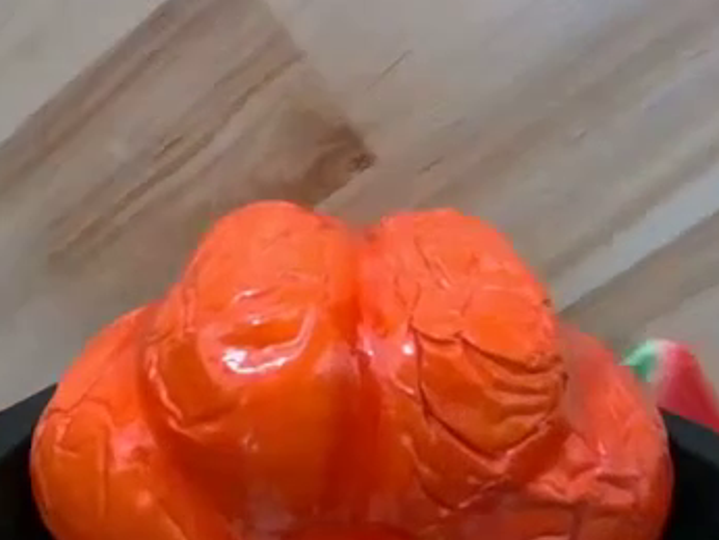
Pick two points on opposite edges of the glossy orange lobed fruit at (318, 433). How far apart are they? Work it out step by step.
Physical span ~ 6.8 cm
Endpoints: (36, 433), (666, 433)
Span in the image = 666 - 36 = 630 px
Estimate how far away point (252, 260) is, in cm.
7.1
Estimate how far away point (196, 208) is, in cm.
12.8
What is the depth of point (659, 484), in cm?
7.0
